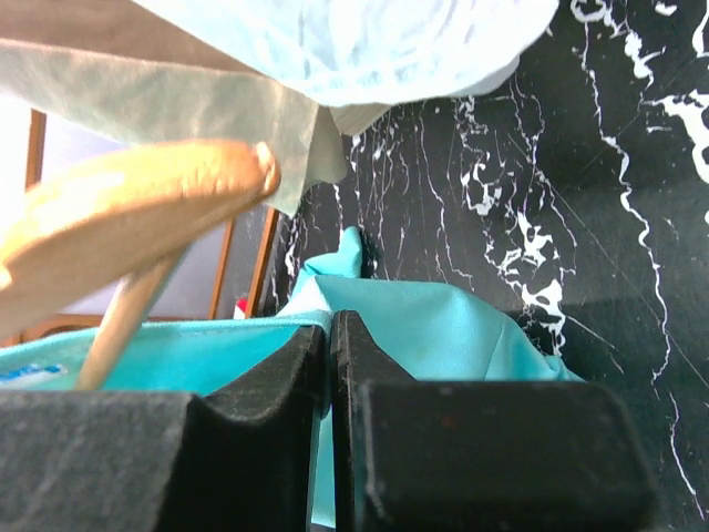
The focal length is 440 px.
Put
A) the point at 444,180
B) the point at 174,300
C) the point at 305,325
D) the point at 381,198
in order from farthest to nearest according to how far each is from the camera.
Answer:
the point at 174,300, the point at 381,198, the point at 444,180, the point at 305,325

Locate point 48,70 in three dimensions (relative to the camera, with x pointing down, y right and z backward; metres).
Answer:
(-0.083, -0.128, -0.180)

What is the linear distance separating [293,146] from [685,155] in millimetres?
197

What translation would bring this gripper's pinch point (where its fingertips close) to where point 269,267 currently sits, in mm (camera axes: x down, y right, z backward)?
(-20, -111, -461)

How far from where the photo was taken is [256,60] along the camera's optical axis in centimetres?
15.8

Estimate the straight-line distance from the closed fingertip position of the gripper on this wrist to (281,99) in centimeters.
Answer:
12.2

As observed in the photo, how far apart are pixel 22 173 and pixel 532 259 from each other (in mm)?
626

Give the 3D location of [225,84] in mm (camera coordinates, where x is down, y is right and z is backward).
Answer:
(-86, -61, -202)

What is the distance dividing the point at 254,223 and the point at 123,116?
478 mm

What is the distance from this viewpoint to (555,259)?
0.263 m

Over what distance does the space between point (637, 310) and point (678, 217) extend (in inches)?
1.95

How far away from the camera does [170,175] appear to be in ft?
0.240

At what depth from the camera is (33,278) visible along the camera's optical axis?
79 mm

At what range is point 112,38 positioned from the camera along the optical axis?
8.37 inches

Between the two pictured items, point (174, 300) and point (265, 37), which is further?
point (174, 300)

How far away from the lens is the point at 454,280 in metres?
0.328

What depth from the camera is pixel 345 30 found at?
13.8cm

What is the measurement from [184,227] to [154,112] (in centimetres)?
15.4

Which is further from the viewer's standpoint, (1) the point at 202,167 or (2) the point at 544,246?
(2) the point at 544,246

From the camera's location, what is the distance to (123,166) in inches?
2.91

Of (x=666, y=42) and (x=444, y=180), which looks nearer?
(x=666, y=42)

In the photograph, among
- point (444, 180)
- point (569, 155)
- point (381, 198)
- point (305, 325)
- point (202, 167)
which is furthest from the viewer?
point (381, 198)

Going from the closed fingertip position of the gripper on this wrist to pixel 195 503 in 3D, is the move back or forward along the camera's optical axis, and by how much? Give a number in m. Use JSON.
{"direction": "back", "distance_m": 0.112}

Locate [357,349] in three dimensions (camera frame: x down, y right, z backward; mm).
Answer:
(19, 0, -104)

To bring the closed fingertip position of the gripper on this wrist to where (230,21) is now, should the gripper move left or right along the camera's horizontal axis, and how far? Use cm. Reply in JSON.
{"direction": "left", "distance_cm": 3.2}

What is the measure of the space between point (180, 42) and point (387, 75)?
0.126 metres

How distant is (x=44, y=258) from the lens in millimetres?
76
